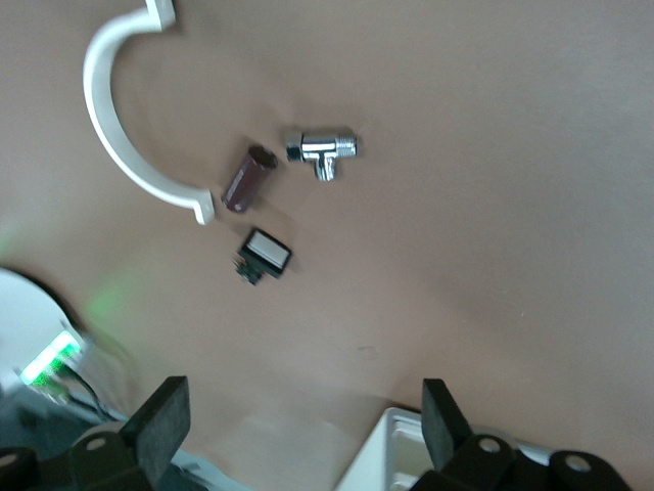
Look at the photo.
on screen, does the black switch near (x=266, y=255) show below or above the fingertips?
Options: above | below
above
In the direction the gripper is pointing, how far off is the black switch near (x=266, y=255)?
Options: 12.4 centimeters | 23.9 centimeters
23.9 centimeters
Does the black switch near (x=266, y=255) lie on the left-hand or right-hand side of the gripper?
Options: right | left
left
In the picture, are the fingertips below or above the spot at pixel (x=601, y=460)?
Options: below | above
above
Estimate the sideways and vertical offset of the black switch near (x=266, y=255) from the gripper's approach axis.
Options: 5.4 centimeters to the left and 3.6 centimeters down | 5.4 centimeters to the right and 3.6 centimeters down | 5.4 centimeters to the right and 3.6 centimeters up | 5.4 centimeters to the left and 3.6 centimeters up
5.4 centimeters to the left and 3.6 centimeters up
